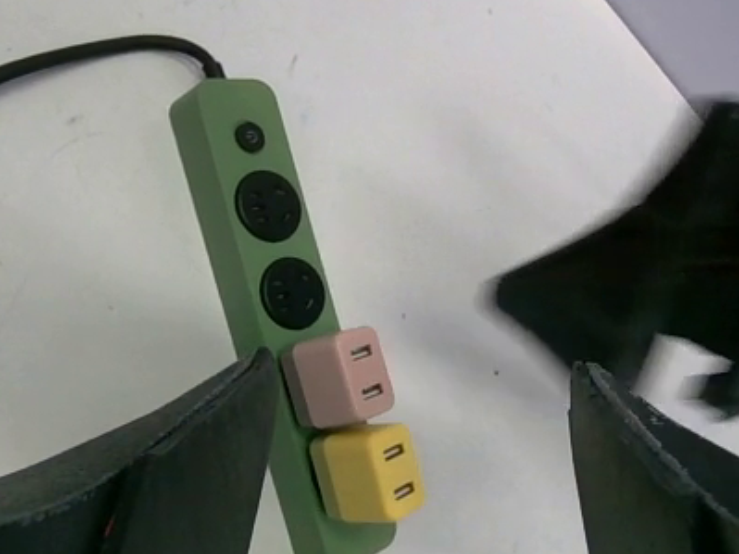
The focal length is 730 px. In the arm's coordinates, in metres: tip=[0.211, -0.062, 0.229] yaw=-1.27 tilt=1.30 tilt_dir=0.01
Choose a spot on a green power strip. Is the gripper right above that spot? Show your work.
Green power strip: pixel (228, 126)
Going straight down, the gripper lands at: (57, 437)
Gap right in the image: about 0.043 m
Gap up in the image: about 0.150 m
Image right, in the arm's axes = (cos(yaw), sin(yaw)) = (cos(-1.27), sin(-1.27)) = (0.296, -0.955)
Image up, in the arm's axes = (-sin(yaw), cos(yaw)) = (0.955, 0.296)
Move = gap right * image right + gap up * image up = 0.043 * (0.296, -0.955) + 0.150 * (0.955, 0.296) = (0.156, 0.003) m
Target = tip + move = (0.211, -0.062) + (0.156, 0.003) = (0.367, -0.059) m
Distance to move = sqrt(0.156^2 + 0.003^2) = 0.156 m
Lined up (within 0.02 m)? 0.156 >= 0.02, so no
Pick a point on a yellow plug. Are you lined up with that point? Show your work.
Yellow plug: pixel (365, 464)
Going straight down, the gripper lands at: (57, 437)
Gap right in the image: about 0.102 m
Gap up in the image: about -0.008 m
Image right, in the arm's axes = (cos(yaw), sin(yaw)) = (cos(-1.27), sin(-1.27)) = (0.296, -0.955)
Image up, in the arm's axes = (-sin(yaw), cos(yaw)) = (0.955, 0.296)
Move = gap right * image right + gap up * image up = 0.102 * (0.296, -0.955) + (-0.008) * (0.955, 0.296) = (0.023, -0.100) m
Target = tip + move = (0.211, -0.062) + (0.023, -0.100) = (0.234, -0.162) m
Distance to move = sqrt(0.023^2 + (-0.100)^2) = 0.103 m
Lined up (within 0.02 m)? 0.103 >= 0.02, so no
